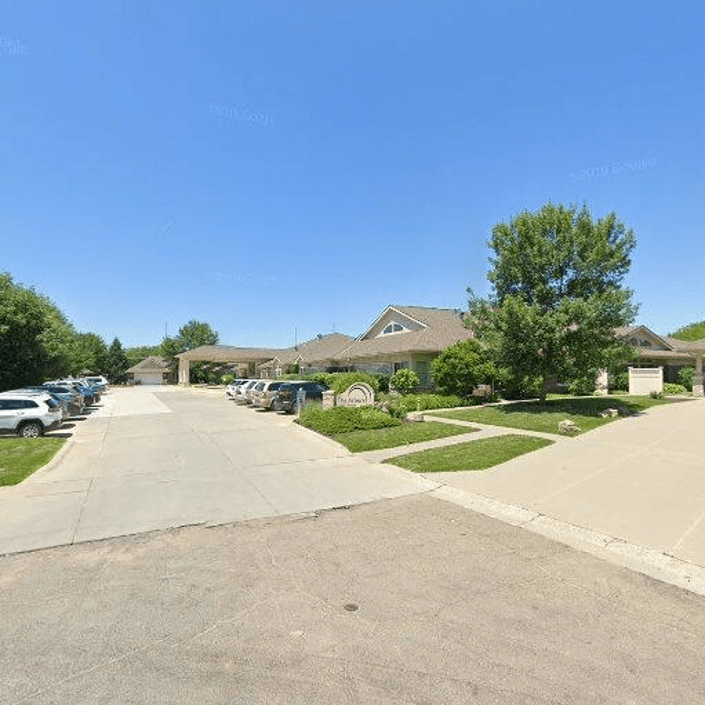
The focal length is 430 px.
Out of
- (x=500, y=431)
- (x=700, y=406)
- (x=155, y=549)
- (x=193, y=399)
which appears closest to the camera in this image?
(x=155, y=549)

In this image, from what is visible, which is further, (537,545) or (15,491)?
(15,491)

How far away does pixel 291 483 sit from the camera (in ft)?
29.8

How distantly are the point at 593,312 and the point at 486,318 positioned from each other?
4.33 metres

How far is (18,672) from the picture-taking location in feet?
10.6

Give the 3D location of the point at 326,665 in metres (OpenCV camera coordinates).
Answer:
(-0.21, 2.50, 3.29)

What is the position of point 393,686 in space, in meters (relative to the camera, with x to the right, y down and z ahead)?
(0.31, 2.49, 3.06)

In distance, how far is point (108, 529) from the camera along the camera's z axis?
651 centimetres

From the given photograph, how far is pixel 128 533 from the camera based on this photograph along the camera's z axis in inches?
249

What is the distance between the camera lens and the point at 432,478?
9.38m

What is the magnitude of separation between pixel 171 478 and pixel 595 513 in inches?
334

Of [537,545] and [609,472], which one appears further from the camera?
[609,472]

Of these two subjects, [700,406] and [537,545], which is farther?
[700,406]

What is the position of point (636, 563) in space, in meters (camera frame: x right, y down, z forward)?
(3.49, 2.60, 5.14)

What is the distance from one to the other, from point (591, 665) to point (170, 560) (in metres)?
4.69

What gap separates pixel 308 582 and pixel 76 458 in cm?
1034

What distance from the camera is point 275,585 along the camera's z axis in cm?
464

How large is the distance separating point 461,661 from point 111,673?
2.75 m

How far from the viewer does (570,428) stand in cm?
1410

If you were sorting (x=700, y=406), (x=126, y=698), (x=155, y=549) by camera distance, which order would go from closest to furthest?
(x=126, y=698), (x=155, y=549), (x=700, y=406)

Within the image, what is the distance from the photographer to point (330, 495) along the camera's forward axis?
8192mm

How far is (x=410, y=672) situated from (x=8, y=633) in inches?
142

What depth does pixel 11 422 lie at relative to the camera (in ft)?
53.4
